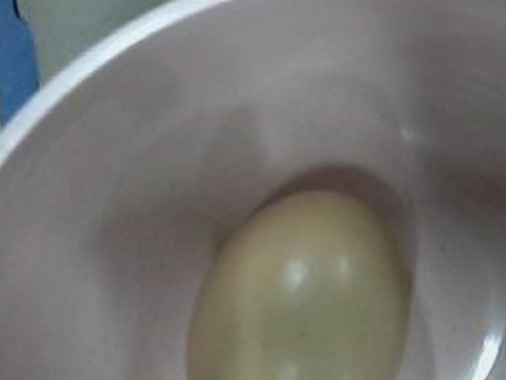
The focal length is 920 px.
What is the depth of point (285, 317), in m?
0.18
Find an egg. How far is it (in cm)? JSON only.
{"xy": [299, 319], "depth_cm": 17.9}
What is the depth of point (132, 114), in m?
0.15
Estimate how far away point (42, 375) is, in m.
0.17
